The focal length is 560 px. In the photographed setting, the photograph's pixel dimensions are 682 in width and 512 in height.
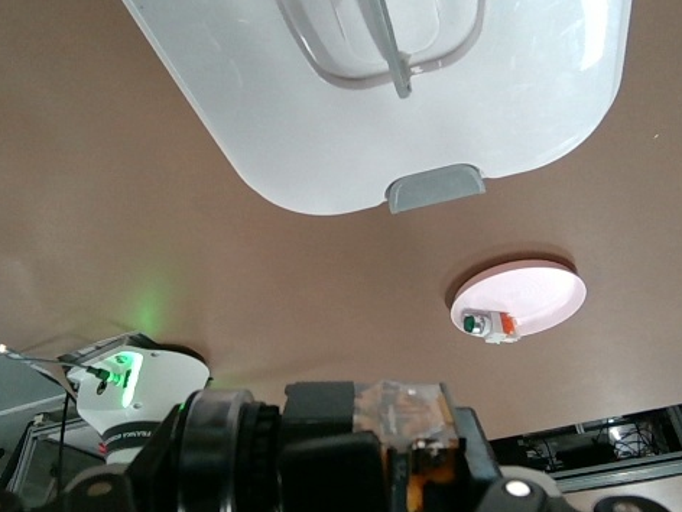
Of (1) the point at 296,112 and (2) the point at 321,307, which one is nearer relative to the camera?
(1) the point at 296,112

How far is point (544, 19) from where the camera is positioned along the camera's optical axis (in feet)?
0.89

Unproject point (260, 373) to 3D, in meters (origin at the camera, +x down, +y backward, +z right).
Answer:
(0.196, -0.948, -0.133)

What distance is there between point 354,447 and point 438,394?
3.2 cm

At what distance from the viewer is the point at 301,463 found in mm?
121

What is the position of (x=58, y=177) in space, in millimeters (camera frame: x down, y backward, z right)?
(-78, -560, -280)

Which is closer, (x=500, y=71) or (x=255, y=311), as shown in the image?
(x=500, y=71)

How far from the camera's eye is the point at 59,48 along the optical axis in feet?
1.46

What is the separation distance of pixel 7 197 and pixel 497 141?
50.2 cm

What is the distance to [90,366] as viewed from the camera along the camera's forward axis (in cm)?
84.0

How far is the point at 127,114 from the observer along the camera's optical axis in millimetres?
500

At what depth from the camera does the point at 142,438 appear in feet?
2.71

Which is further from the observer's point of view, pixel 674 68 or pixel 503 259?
pixel 503 259

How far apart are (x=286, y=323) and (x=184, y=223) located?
0.815ft

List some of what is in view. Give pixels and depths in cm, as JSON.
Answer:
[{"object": "switch", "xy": [473, 324], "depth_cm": 78.9}]

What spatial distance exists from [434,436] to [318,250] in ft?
1.81

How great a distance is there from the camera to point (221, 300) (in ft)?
2.48

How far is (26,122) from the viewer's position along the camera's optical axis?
503 millimetres
